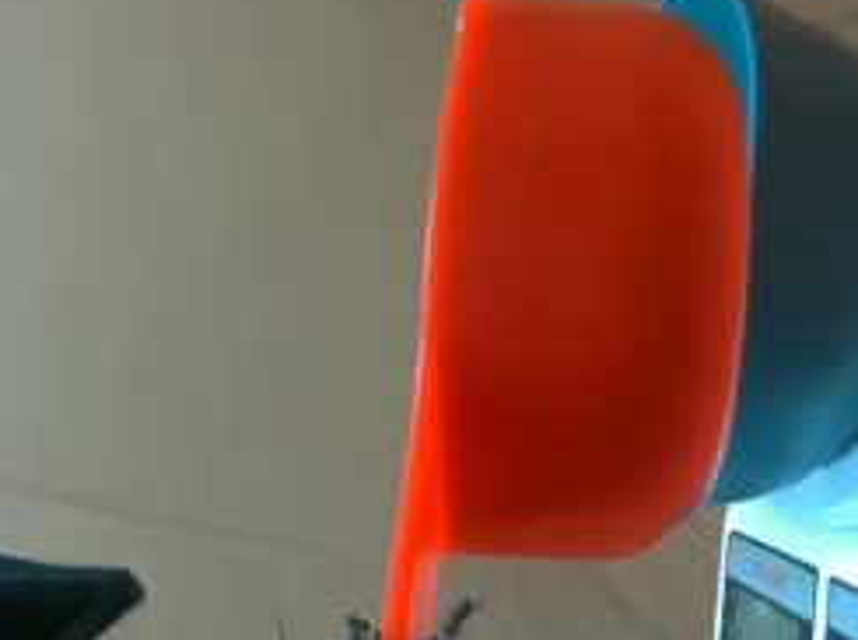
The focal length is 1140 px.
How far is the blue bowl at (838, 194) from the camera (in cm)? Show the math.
Actual size: about 12.1 cm
Edge pixels: (786, 13), (830, 459)
Size in the image = sqrt((830 - 786)^2 + (459 - 13)^2) = 448 px
Distance = focal length * actual size / size in the image = 1140 * 12.1 / 448 = 30.8 cm
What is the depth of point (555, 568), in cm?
68.1
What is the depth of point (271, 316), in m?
1.114
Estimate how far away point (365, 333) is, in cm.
113.3
